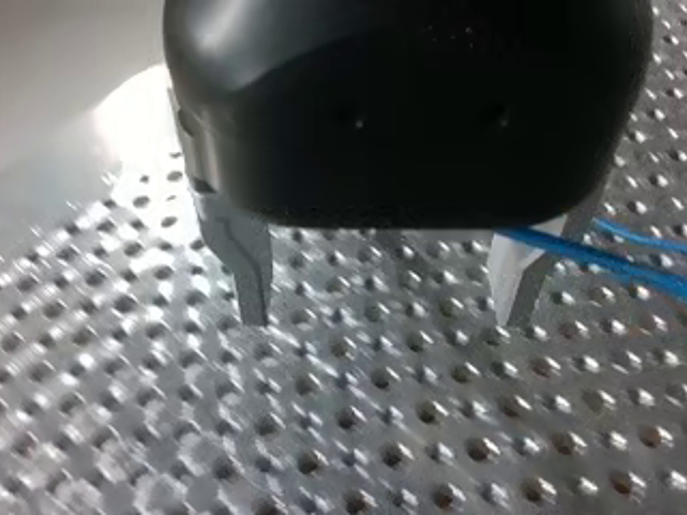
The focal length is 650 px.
the table @ (357, 430) distance from viewpoint: 8.8 inches
depth of the point at (33, 224): 11.5 inches
foreground pick, the point at (59, 179) vs the point at (346, 389): the point at (346, 389)
measured depth of the point at (627, 245): 10.4 inches
the point at (271, 395) depth (from camera): 9.2 inches
est. distance the table @ (357, 430) to the point at (542, 473): 2.4 inches
the point at (542, 473) depth estimate: 8.3 inches
lens-to-point at (569, 438) distance: 8.5 inches
